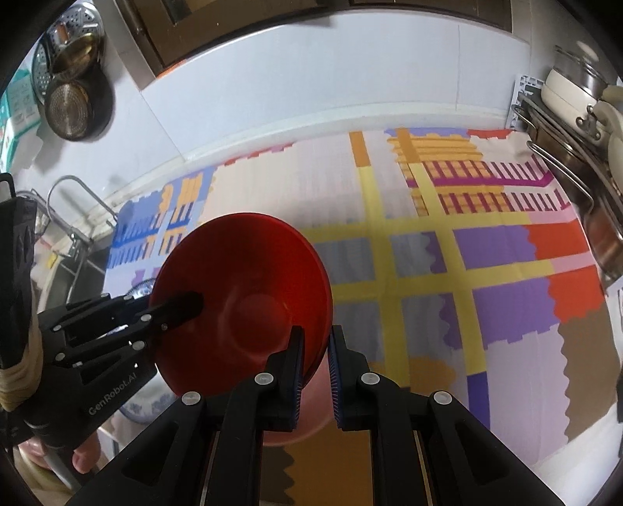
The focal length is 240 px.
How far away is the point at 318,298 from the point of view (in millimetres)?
128

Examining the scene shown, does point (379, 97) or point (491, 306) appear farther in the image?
point (379, 97)

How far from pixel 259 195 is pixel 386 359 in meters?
0.310

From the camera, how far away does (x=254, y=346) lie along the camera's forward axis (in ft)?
0.550

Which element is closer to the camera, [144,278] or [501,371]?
[501,371]

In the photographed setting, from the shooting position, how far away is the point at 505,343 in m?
0.197

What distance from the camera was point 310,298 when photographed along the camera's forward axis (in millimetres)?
144

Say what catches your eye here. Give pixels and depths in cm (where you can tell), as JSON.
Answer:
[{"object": "white tiled wall", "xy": [312, 78], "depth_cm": 31.7}, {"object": "tap", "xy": [64, 225]}]

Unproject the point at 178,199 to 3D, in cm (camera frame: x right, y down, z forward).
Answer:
(-29.4, -14.6, 44.1)

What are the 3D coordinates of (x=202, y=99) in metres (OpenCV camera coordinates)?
(-0.208, -0.311, 0.328)

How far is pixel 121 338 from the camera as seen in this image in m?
0.092

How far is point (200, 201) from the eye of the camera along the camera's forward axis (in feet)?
1.364

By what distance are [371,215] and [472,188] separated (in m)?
0.176

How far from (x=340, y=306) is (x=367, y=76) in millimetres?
380

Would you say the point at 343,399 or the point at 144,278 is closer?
the point at 343,399

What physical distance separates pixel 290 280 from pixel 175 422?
117 mm

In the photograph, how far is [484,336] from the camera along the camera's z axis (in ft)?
0.685

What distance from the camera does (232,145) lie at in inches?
16.54
